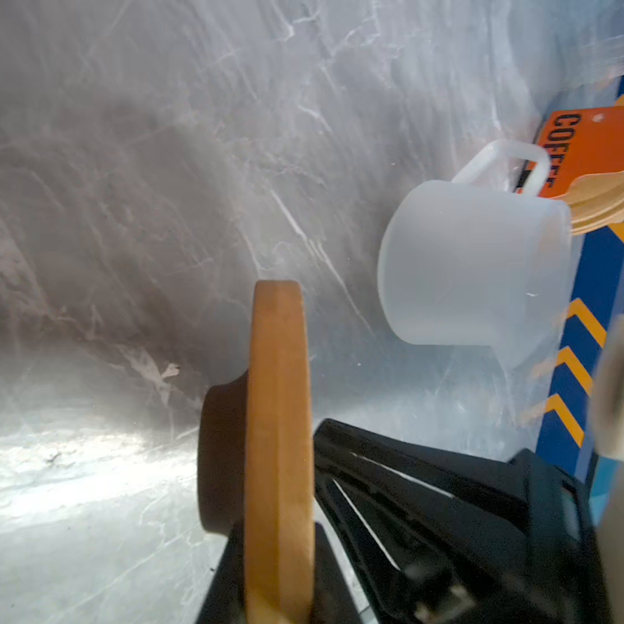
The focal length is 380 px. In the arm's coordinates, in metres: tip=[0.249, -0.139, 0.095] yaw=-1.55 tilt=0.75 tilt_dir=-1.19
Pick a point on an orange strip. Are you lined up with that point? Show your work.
Orange strip: pixel (614, 152)
Going straight down, the gripper lands at: (137, 425)
Gap right in the picture ≈ 0.419 m
Gap up in the picture ≈ 0.143 m
Picture right, in the arm's axes = (cos(yaw), sin(yaw)) = (cos(-1.55), sin(-1.55)) = (0.021, -1.000)
Picture up, in the arm's axes = (-sin(yaw), cos(yaw)) = (1.000, 0.021)
Move = gap right × picture right + gap up × picture up = 0.419 × (0.021, -1.000) + 0.143 × (1.000, 0.021) = (0.152, -0.416) m
Goal = tip + move = (0.249, -0.139) + (0.152, -0.416) = (0.401, -0.555) m
Distance to move = √(0.152² + (-0.416)²) = 0.443 m
Lined up (within 0.02 m)? 0.443 ≥ 0.02, so no
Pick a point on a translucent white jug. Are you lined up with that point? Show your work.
Translucent white jug: pixel (470, 274)
Going straight down, the gripper lands at: (137, 425)
Gap right in the picture ≈ 0.163 m
Gap up in the picture ≈ 0.054 m
Picture right, in the arm's axes = (cos(yaw), sin(yaw)) = (cos(-1.55), sin(-1.55)) = (0.021, -1.000)
Picture up, in the arm's axes = (-sin(yaw), cos(yaw)) = (1.000, 0.021)
Move = gap right × picture right + gap up × picture up = 0.163 × (0.021, -1.000) + 0.054 × (1.000, 0.021) = (0.057, -0.162) m
Goal = tip + move = (0.249, -0.139) + (0.057, -0.162) = (0.306, -0.301) m
Distance to move = √(0.057² + (-0.162)²) = 0.172 m
Lined up (within 0.02 m)? 0.172 ≥ 0.02, so no
